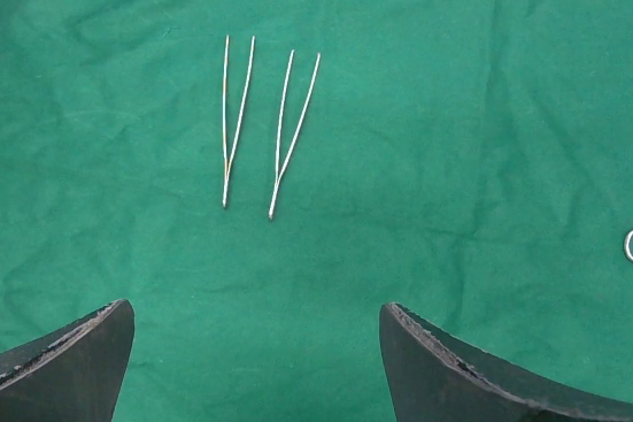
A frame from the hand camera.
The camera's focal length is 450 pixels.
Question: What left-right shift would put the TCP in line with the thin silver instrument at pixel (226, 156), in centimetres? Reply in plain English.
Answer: I need to move sideways to line up with the thin silver instrument at pixel (226, 156), and the move is 3.2 centimetres left.

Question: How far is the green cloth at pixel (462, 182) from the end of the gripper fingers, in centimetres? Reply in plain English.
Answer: The green cloth at pixel (462, 182) lies roughly 24.2 centimetres from the fingertips.

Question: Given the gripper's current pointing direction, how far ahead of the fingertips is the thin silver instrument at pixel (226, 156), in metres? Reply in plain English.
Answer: Measured along the approach axis, the fingertips are short of the thin silver instrument at pixel (226, 156) by 0.195 metres.

